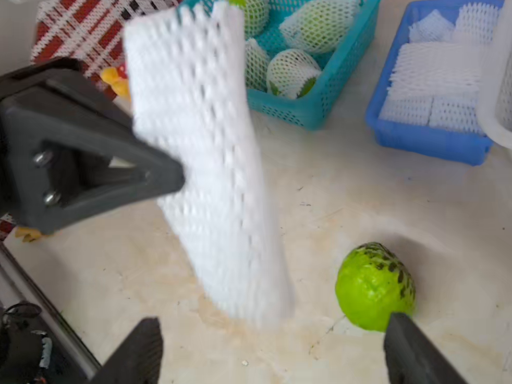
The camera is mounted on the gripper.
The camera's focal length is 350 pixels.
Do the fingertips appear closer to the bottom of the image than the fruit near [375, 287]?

Yes.

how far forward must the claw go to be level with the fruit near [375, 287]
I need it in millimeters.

The gripper's remaining advance to be level with the fruit near [375, 287] is 163 millimetres.

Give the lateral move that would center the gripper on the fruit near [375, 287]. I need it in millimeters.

To line the gripper up with the fruit near [375, 287], it needs to move 95 millimetres right.

